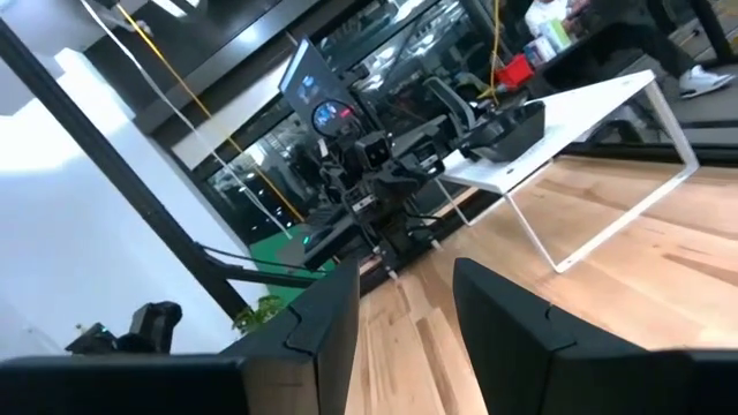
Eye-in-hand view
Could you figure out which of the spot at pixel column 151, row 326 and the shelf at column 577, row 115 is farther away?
the spot at pixel column 151, row 326

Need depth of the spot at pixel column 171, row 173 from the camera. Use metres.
3.488 m

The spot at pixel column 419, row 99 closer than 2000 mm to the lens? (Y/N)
N

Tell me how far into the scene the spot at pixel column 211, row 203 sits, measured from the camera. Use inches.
148.8 in

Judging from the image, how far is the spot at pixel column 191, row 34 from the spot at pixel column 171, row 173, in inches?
50.1 in

